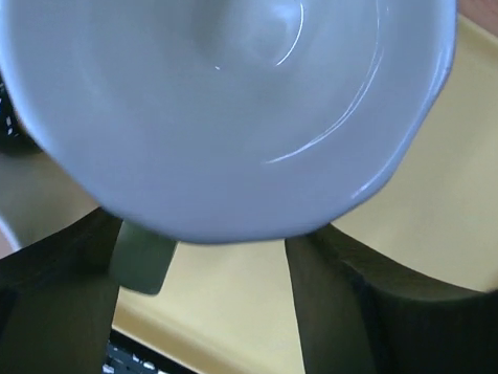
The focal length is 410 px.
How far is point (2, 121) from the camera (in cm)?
12.4
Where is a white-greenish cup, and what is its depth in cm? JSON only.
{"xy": [218, 63], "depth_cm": 17.4}
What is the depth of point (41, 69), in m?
0.082
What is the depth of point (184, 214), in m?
0.090
